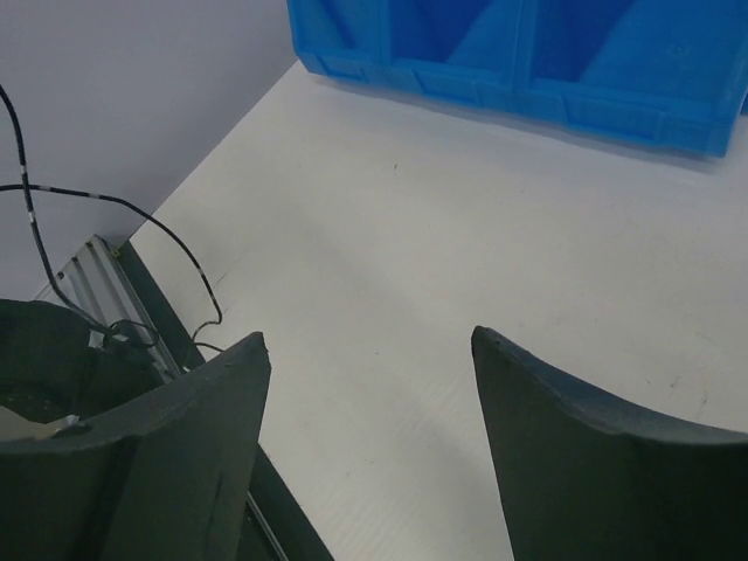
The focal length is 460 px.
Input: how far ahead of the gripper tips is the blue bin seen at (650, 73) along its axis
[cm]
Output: 29.4
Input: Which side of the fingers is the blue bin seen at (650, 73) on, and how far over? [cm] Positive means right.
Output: 23.0
